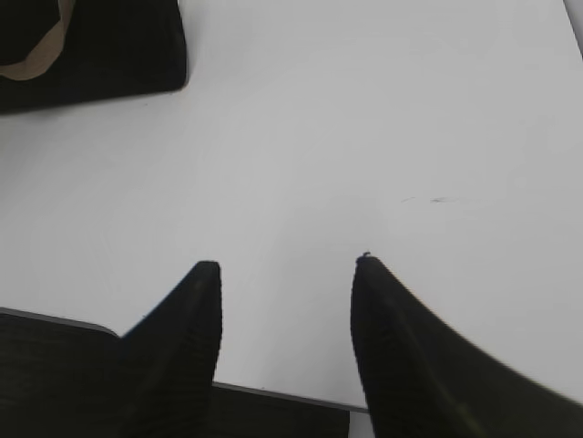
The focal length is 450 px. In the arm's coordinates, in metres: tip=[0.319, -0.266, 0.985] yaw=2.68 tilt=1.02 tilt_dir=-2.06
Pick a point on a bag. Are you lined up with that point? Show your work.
Bag: pixel (100, 46)
Spot straight below the gripper: (269, 418)
Gap right in the image: about -0.144 m
Gap up in the image: about 0.270 m
Image right, in the arm's axes = (cos(yaw), sin(yaw)) = (cos(2.68), sin(2.68)) = (-0.895, 0.445)
Image up, in the arm's axes = (-sin(yaw), cos(yaw)) = (-0.445, -0.895)
Move = gap right * image right + gap up * image up = -0.144 * (-0.895, 0.445) + 0.270 * (-0.445, -0.895) = (0.009, -0.306) m
New position = tip + move = (0.319, -0.266) + (0.009, -0.306) = (0.328, -0.572) m
Distance to move = sqrt(0.009^2 + (-0.306)^2) = 0.306 m
Lined up (within 0.02 m)? 0.306 >= 0.02, so no
